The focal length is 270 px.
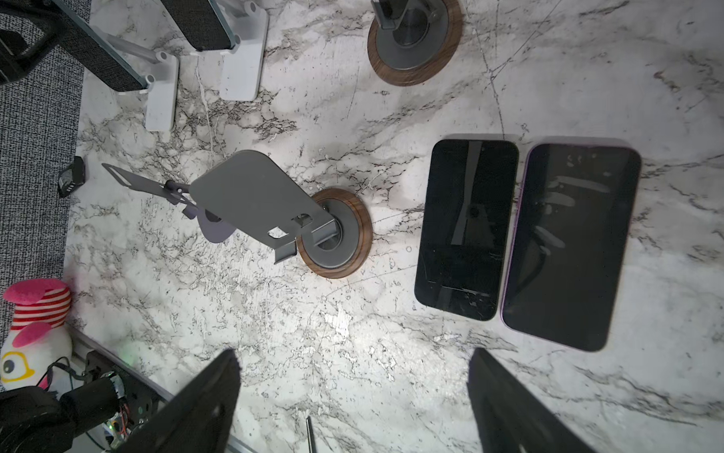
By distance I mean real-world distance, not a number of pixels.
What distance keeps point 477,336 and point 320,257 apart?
17.1 cm

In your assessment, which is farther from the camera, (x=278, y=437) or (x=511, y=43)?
(x=278, y=437)

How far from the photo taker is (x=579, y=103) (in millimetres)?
224

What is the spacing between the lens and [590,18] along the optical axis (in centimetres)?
22.0

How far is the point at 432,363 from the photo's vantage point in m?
0.267

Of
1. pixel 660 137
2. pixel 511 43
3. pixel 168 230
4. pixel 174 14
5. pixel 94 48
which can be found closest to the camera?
pixel 660 137

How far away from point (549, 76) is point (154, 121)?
54.1 cm

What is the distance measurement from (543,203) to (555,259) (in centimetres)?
4.3

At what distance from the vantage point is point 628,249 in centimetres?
21.3

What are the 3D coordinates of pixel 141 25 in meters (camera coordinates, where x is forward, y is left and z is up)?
(0.454, 0.397, 0.337)

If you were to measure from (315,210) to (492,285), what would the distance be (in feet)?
0.543

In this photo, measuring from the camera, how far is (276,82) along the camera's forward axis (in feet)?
1.115

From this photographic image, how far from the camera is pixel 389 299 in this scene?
28.3 centimetres

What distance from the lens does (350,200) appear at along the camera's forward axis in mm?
291

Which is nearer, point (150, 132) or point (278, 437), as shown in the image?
point (278, 437)

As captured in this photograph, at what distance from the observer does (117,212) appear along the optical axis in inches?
18.63

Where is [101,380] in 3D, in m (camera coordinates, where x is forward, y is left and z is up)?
(0.436, 0.429, -0.237)

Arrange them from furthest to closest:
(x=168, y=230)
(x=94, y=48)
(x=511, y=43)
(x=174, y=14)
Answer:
(x=168, y=230) → (x=94, y=48) → (x=174, y=14) → (x=511, y=43)

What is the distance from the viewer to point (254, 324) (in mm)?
350

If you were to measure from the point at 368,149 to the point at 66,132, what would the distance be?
2.373ft

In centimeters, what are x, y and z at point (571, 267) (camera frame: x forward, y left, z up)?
(22.0, -16.5, -3.0)

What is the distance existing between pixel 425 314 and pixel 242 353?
251 millimetres

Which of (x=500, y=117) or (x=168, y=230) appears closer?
(x=500, y=117)
